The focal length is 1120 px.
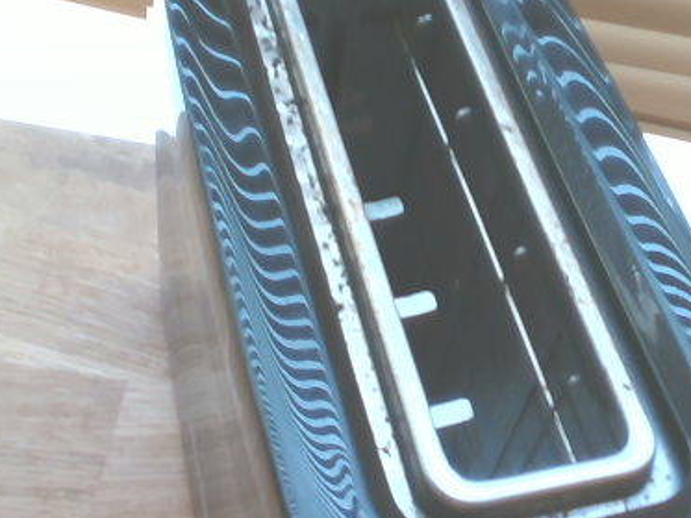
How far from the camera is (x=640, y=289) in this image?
17.2 centimetres

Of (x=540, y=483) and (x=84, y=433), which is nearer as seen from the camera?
(x=540, y=483)

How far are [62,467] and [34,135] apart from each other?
11.7 centimetres

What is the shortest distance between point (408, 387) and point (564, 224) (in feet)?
0.133

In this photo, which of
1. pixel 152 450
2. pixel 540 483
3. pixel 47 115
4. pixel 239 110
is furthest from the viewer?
pixel 47 115

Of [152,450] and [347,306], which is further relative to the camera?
[152,450]

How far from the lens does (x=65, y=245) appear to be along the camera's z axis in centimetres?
34.7

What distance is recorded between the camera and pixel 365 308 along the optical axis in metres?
0.168

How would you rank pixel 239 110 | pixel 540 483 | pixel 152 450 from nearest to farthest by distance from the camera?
pixel 540 483 < pixel 239 110 < pixel 152 450

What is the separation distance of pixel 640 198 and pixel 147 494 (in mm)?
175

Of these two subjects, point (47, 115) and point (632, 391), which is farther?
point (47, 115)

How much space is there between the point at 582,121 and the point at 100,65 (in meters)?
0.238

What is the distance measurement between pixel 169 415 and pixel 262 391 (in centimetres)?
16.5

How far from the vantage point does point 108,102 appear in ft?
1.249

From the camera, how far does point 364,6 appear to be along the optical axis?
0.724 feet

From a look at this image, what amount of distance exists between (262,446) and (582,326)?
0.052 m

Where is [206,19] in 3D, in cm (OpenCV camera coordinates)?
(-2.5, -4.3, 20.0)

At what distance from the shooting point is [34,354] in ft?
1.068

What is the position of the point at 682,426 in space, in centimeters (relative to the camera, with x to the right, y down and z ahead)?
(4.8, 2.4, 15.9)

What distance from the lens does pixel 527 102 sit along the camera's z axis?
19.4cm

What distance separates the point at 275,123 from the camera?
0.188m

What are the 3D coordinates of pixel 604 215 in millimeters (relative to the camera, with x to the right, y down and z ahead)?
(42, -7, 180)

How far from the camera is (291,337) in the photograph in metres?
0.164
